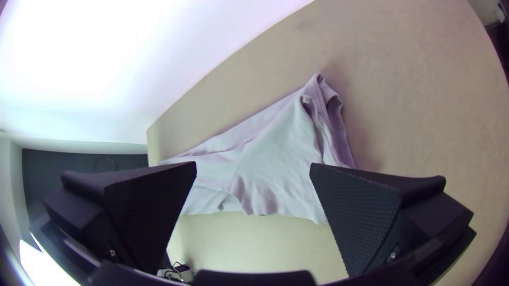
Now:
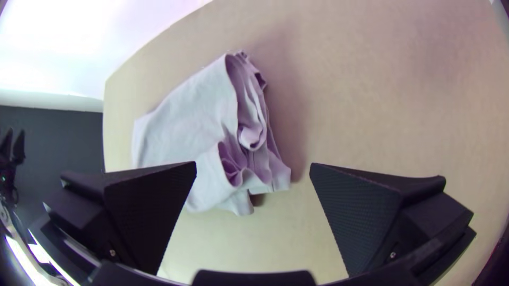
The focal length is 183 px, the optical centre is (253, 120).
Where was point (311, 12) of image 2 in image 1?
[272, 76]
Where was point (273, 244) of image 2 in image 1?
[272, 242]
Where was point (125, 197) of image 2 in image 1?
on the gripper
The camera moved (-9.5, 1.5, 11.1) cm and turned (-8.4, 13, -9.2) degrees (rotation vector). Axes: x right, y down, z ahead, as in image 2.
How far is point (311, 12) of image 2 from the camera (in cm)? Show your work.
Same point in image 1: (272, 76)
Lens distortion: too large to triangulate
Estimated depth: about 19.5 cm
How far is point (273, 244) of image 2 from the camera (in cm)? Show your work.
Same point in image 1: (272, 242)
Lens distortion: too large to triangulate
Estimated depth: about 20.8 cm
